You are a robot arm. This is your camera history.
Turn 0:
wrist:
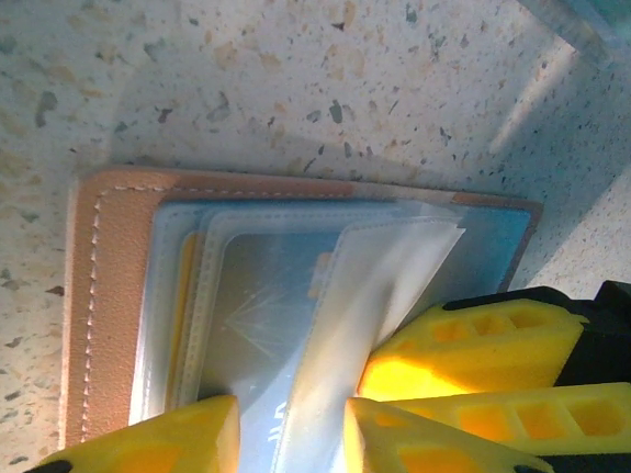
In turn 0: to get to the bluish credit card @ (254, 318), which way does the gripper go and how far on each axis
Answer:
0.8 centimeters left, 2.4 centimeters up, 0.4 centimeters forward
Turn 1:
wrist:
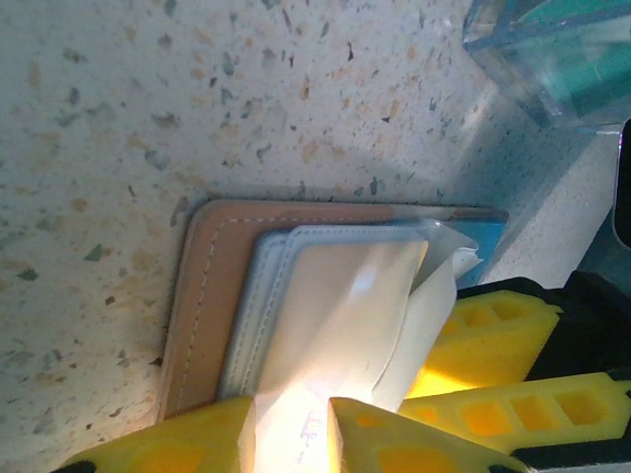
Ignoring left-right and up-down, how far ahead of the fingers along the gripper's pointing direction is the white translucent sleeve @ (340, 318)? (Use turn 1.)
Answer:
1.9 centimeters
